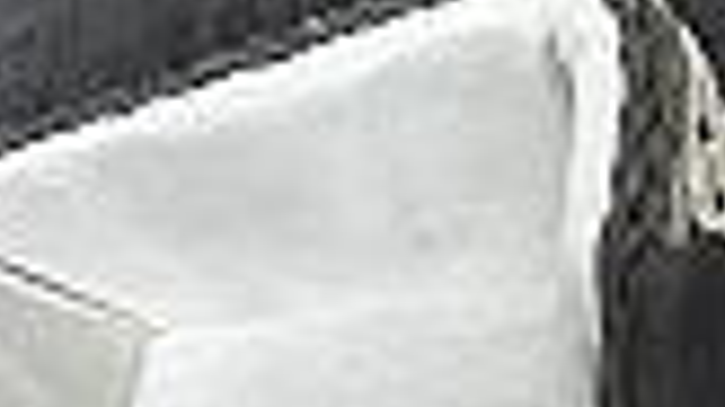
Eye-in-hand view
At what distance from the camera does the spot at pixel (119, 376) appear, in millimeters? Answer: Approximately 462 millimeters.
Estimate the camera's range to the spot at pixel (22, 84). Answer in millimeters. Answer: About 762 millimeters.
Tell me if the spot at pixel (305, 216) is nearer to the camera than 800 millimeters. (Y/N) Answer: Y
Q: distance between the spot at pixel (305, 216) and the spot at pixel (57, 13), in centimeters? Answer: About 52.5 centimeters.
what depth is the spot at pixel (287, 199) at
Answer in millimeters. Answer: 323 millimeters from the camera.
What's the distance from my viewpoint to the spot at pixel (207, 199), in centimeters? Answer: Looks like 34.2 centimeters.
